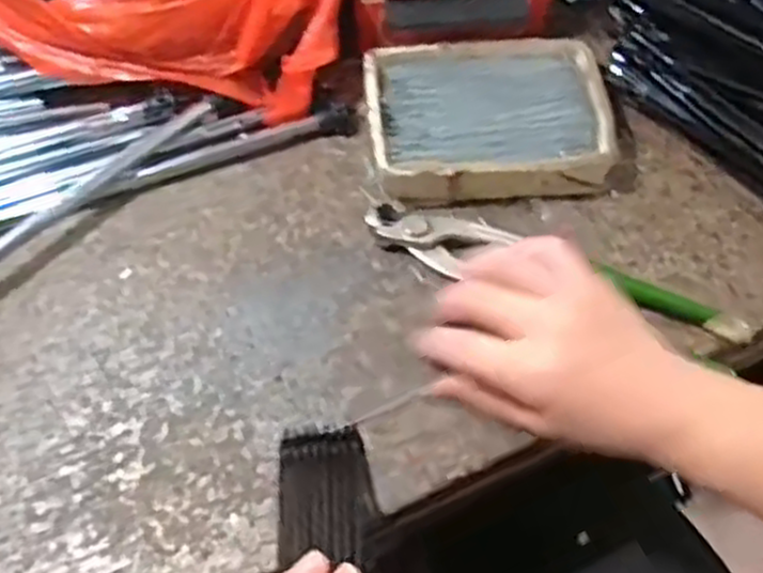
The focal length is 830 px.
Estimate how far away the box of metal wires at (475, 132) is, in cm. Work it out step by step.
Edges: (366, 127), (613, 112)
Actual span ≈ 13.8 cm
Span in pixels = √((613 − 366)² + (127 − 112)²) = 247 px
Distance from the camera = focal length × actual span ÷ span in pixels = 830 × 13.8 ÷ 247 = 46.4 cm
